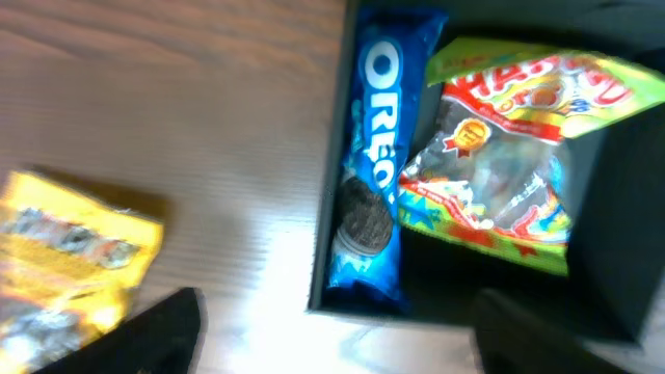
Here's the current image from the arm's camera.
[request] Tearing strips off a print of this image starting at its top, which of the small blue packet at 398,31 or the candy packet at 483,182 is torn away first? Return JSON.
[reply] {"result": "the small blue packet"}
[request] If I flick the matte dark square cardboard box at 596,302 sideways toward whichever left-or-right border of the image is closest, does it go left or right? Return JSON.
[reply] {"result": "right"}
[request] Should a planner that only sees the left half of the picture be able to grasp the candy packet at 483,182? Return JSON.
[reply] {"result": "no"}
